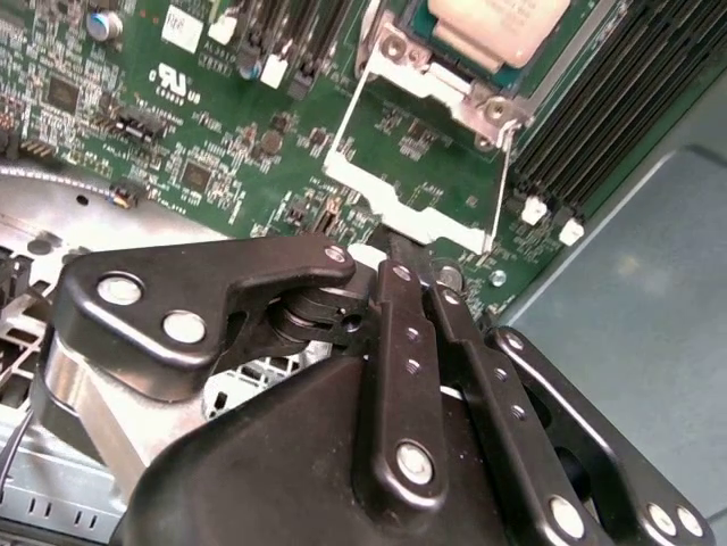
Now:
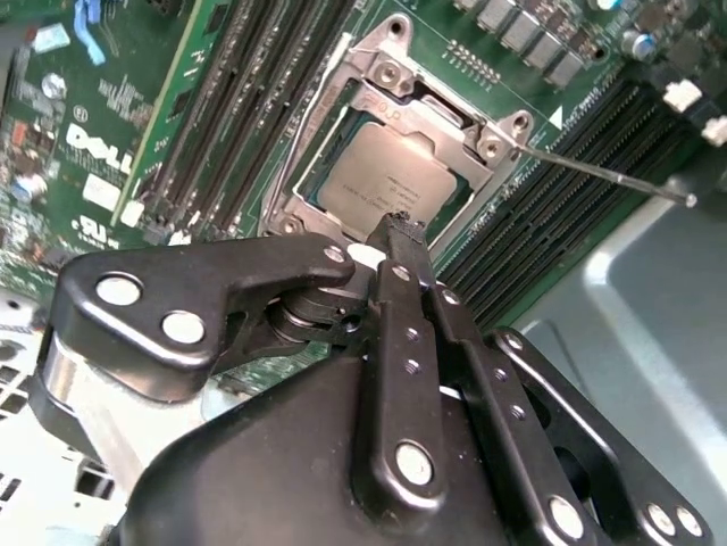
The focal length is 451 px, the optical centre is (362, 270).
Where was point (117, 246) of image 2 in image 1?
[197, 102]
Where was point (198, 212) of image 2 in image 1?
[290, 39]
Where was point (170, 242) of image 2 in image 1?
[266, 66]
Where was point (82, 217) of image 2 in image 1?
[160, 65]
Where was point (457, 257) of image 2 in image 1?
[579, 78]
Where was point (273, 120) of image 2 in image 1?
out of view
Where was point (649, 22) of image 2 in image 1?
out of view
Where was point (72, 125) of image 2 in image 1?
out of view
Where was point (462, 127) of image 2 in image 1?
out of view
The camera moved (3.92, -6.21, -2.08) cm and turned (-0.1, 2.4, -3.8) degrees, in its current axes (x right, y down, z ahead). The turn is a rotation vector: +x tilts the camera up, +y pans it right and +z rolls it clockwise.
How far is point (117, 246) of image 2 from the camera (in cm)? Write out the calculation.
Match in image 1: (197, 102)
Lens distortion: small
Corrected for the turn = (197, 102) rotated by (0.1, -2.4, 3.8) degrees = (187, 87)
Shift in y = 87 - 246 = -159 px
Pixels from centre = 87 - 270 = -183 px
Depth = (focal length · move down - pixels from centre · move ahead) / shift = (451 · (-6.21) - (-183) · (-2.08)) / (-159) = (-2800.71 - 380.64) / (-159) = -3181.35 / (-159) = 20.0 cm
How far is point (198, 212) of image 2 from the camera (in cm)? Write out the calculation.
Match in image 1: (290, 39)
Lens distortion: small
Corrected for the turn = (290, 39) rotated by (0.1, -2.4, 3.8) degrees = (286, 31)
Shift in y = 31 - 212 = -181 px
Pixels from centre = 31 - 270 = -239 px
Depth = (focal length · move down - pixels from centre · move ahead) / shift = (451 · (-6.21) - (-239) · (-2.08)) / (-181) = (-2800.71 - 497.12) / (-181) = -3297.83 / (-181) = 18.2 cm
